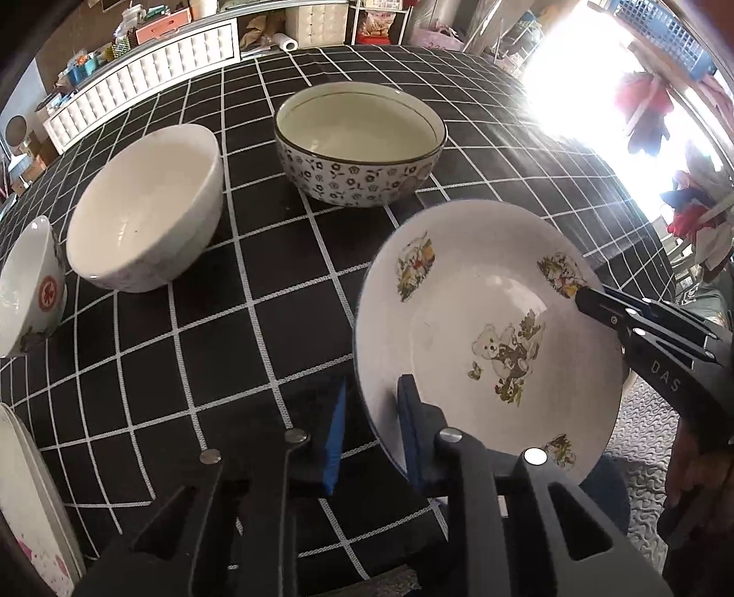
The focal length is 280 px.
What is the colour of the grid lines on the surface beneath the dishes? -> White
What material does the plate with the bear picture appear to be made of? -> The plate appears to be made of glazed ceramic.
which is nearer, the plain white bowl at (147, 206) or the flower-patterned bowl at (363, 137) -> The plain white bowl, it seems.
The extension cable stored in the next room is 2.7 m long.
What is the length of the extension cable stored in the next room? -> The extension cable is 2.7 m long.
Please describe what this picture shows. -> Several bowls and plates are arranged on a dark checked surface, and a plate decorated with a bear is held by a black gripper, with a cluttered room in the background.
